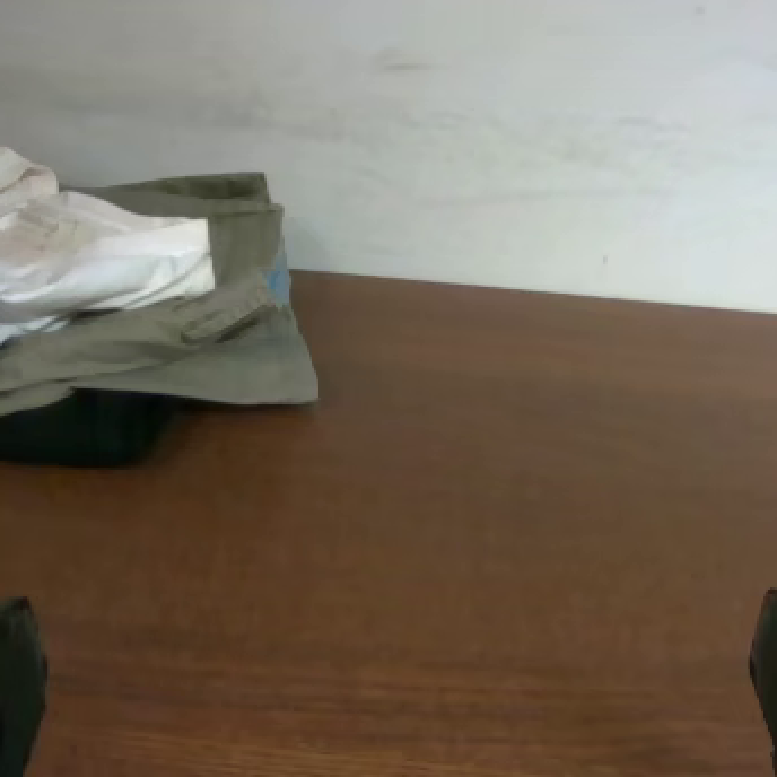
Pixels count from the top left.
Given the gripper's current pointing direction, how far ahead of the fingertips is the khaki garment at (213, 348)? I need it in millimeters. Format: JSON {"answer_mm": 317}
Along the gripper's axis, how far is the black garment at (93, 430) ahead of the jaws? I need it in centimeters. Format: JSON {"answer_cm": 24.7}
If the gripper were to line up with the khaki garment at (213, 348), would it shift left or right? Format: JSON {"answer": "left"}
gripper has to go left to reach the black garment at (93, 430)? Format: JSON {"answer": true}
